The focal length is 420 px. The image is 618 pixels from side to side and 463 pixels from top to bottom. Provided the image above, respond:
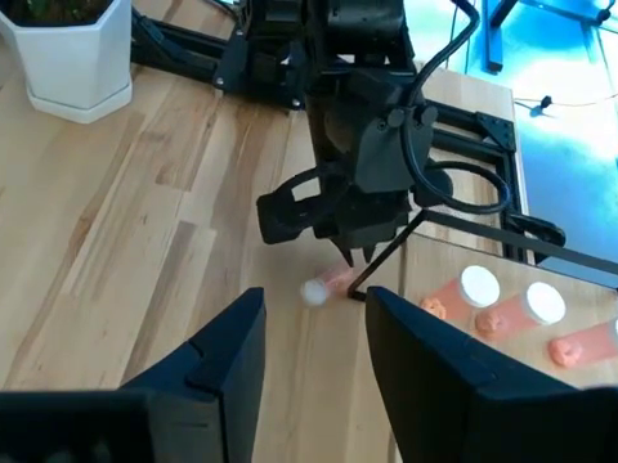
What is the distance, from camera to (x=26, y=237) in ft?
1.365

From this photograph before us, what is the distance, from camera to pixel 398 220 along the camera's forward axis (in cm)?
35.3

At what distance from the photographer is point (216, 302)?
1.435ft

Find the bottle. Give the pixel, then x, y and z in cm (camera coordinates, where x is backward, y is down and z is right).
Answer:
[328, 286], at (-48.0, 6.2, 2.2)

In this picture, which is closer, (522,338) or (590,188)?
(522,338)

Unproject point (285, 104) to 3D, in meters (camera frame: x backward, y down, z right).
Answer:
(-0.577, -0.176, -0.034)

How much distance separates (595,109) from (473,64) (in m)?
0.715

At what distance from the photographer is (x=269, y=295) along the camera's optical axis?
0.456 m

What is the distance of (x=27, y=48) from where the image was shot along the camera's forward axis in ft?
1.277

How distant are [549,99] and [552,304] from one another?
7.873ft

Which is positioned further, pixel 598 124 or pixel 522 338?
pixel 598 124

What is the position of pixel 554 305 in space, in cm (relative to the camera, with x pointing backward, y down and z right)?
(-28.2, 4.8, 16.0)

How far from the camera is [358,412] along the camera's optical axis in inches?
16.63

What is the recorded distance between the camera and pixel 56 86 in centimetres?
44.8

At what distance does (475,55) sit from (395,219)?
234.4 centimetres

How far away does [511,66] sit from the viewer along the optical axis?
2351 millimetres

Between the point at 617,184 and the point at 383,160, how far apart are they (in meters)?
2.298

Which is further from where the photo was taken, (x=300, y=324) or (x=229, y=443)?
(x=300, y=324)
